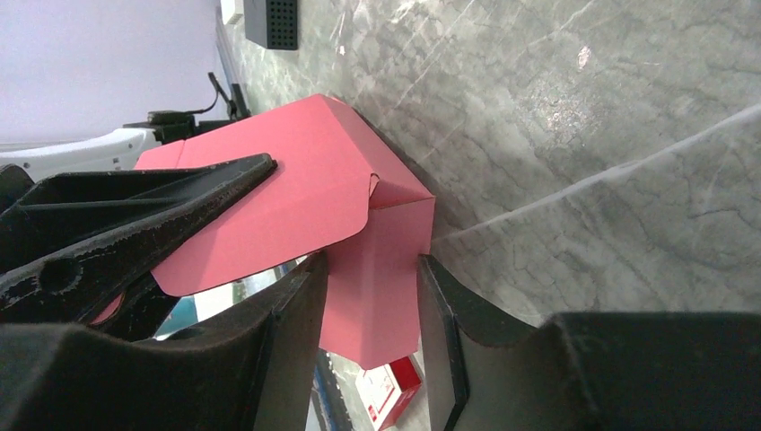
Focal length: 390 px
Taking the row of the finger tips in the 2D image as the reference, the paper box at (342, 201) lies above it.
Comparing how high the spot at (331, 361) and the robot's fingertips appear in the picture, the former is lower.
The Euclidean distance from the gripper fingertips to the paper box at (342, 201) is 3.1 cm.
